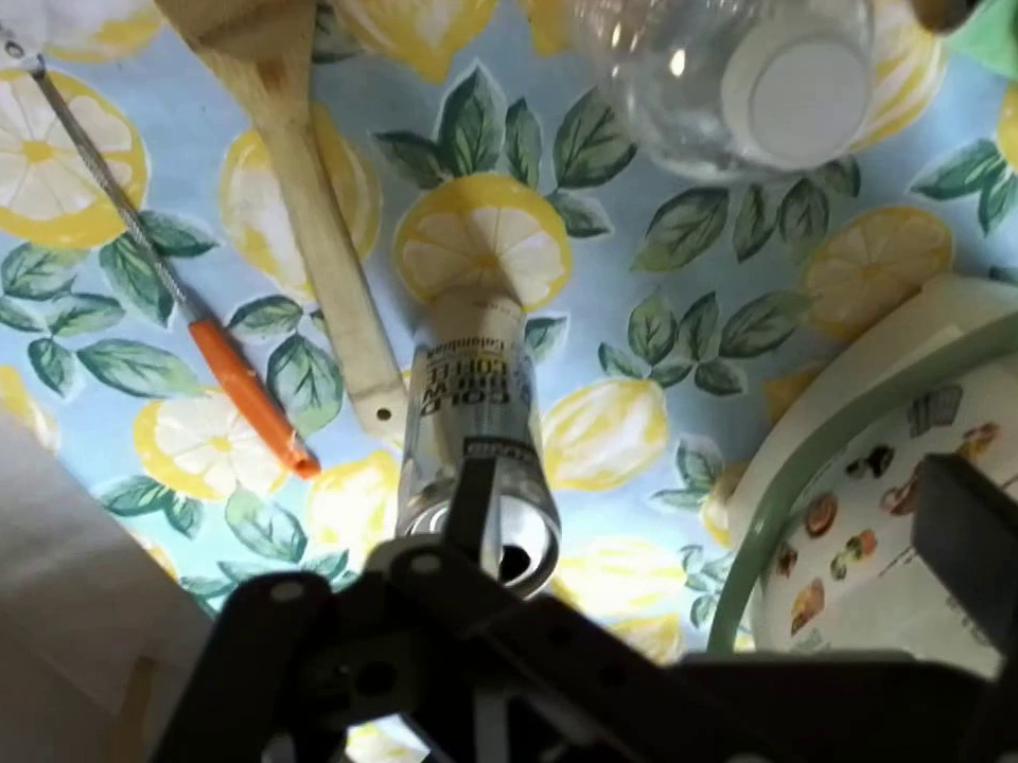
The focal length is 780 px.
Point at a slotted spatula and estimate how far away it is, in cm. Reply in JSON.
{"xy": [248, 35], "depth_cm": 29.7}
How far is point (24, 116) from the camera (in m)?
0.312
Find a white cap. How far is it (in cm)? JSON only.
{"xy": [800, 72], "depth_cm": 14.7}
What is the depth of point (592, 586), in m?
0.498
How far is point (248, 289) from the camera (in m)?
0.362
